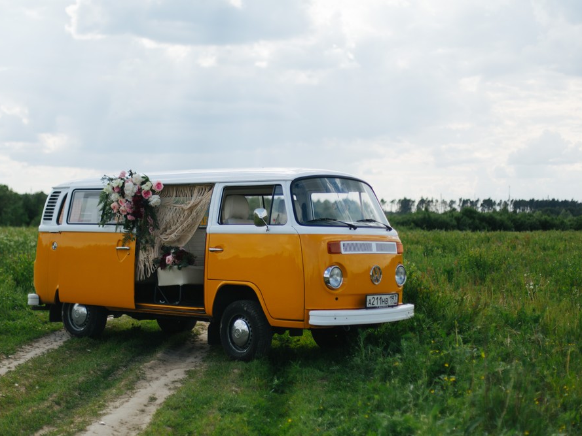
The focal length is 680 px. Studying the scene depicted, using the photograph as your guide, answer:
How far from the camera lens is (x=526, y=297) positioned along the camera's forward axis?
12045mm

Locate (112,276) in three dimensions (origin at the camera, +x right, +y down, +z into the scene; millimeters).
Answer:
(-2894, 944, 10960)

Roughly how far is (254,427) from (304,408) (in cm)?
64

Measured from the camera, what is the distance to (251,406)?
748 centimetres

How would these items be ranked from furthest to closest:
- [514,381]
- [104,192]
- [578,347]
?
[104,192]
[578,347]
[514,381]

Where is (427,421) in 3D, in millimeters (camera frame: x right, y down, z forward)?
(1176, 1756, 5872)

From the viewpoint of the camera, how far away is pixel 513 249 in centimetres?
1977

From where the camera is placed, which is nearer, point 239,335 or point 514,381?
point 514,381

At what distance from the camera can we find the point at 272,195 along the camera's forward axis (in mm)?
9419

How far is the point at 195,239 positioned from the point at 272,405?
4171 mm

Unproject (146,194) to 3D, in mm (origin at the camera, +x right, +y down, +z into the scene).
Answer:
(-2248, -368, 10575)

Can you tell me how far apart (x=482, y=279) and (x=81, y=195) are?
867 cm

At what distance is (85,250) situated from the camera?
37.1ft

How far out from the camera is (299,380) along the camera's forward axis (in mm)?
8488

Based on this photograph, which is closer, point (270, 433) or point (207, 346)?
point (270, 433)

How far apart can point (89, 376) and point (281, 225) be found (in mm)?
3324

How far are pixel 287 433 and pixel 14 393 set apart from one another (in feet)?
12.5

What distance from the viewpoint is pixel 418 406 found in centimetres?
676

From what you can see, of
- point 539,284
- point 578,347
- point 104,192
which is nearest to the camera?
point 578,347

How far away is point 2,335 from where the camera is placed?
11.9 m

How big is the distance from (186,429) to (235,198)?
3.83 metres

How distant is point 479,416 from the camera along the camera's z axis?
6.23 m

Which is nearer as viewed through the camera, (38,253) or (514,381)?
(514,381)
